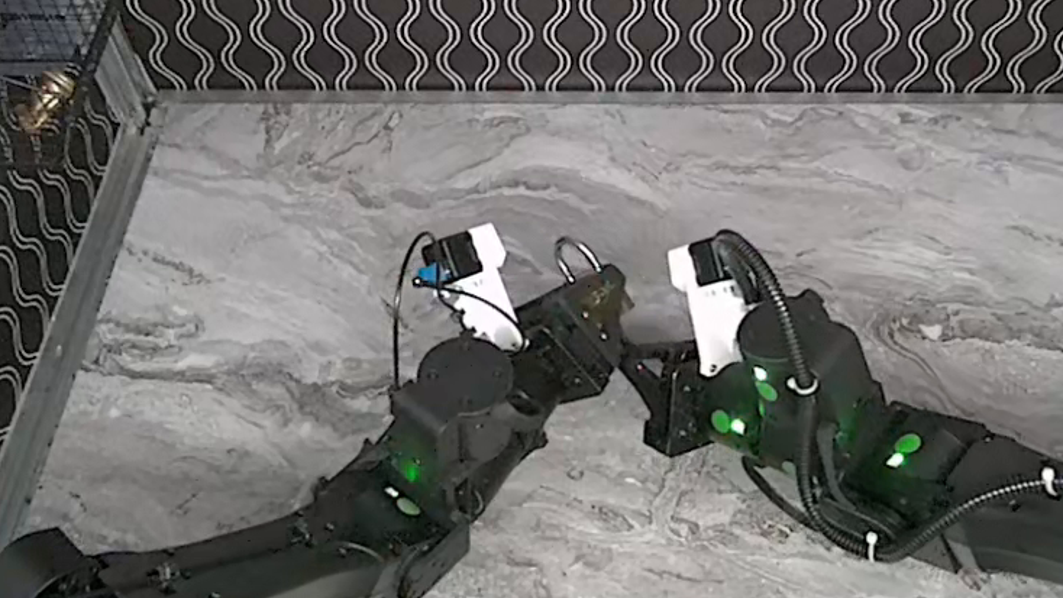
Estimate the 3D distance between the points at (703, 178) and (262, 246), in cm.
46.5
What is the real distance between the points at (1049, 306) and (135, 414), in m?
0.872
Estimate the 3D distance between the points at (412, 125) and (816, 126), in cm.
45.5
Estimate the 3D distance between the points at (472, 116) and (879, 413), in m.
0.683
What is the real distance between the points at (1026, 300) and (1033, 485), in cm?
54.3
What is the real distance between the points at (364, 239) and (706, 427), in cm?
50.7
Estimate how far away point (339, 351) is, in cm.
102.6
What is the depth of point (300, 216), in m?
1.127
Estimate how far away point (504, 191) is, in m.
1.143
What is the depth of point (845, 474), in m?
0.637
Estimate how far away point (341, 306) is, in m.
1.058
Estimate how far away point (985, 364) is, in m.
1.016
